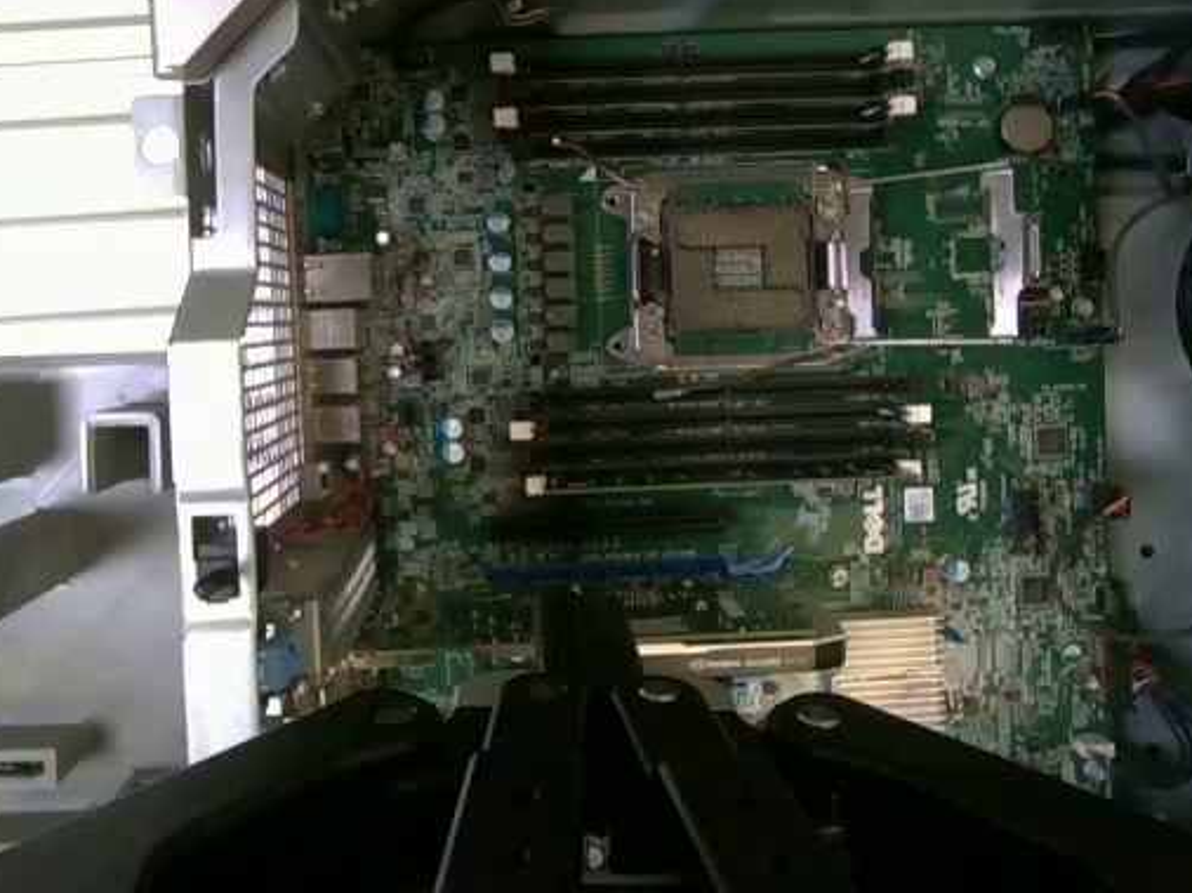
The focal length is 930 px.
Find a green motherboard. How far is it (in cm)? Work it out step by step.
Position in the image: (733, 314)
Endpoints: (358, 424), (1102, 406)
Size in pixels = √((1102 − 358)² + (424 − 406)²) = 744 px
Physical size ≈ 29.3 cm
Distance from the camera = focal length × physical size / size in pixels = 930 × 29.3 / 744 = 36.6 cm
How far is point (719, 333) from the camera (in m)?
0.358
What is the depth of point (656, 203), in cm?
35.5
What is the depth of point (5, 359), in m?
0.373
